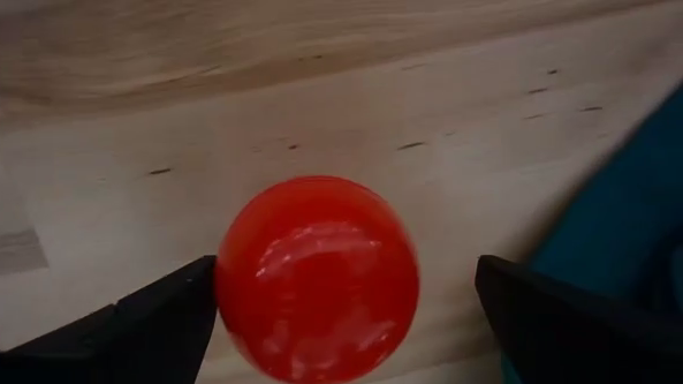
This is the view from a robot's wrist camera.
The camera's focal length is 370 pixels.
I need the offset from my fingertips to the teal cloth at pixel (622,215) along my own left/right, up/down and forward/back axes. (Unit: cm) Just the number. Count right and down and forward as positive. 9.9, -0.9, 2.7
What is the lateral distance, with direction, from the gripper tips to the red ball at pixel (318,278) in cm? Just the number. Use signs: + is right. -1.0
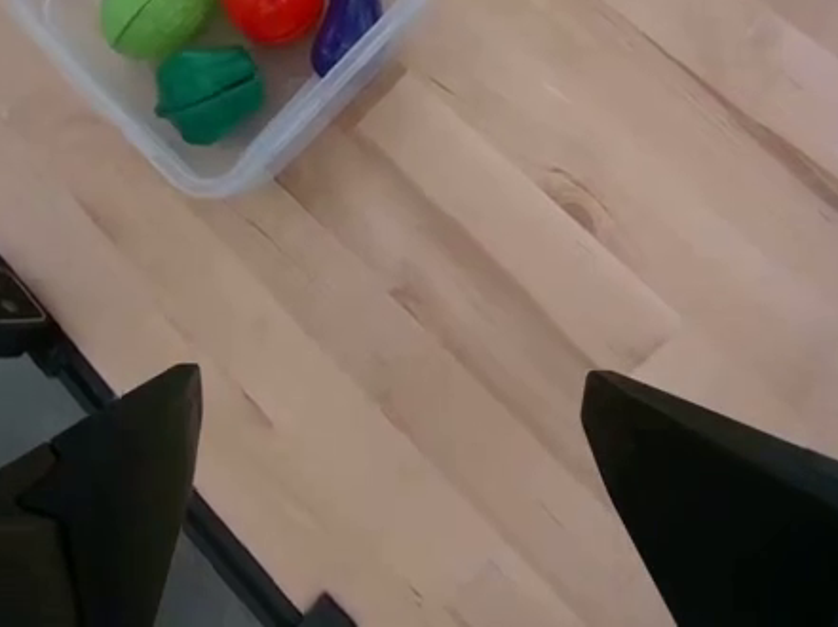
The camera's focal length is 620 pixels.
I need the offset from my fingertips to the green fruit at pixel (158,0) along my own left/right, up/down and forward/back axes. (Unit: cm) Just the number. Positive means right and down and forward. -10.0, -8.4, 25.1
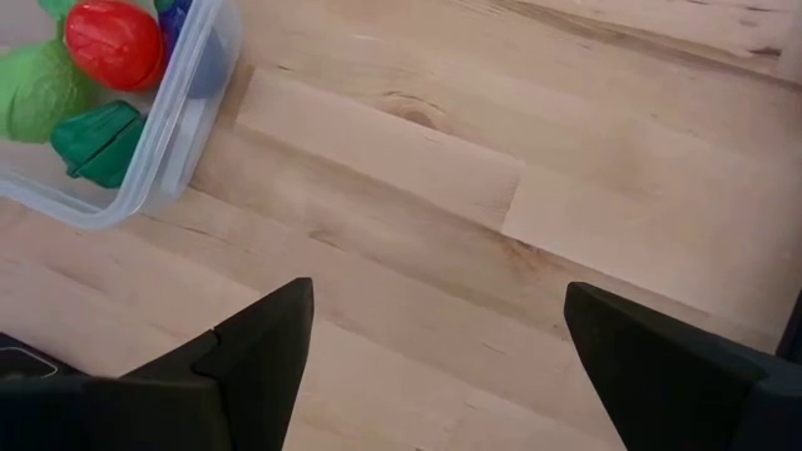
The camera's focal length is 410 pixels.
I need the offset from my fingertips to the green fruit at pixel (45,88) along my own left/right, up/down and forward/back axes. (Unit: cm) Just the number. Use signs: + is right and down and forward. -23.1, -4.9, 16.9
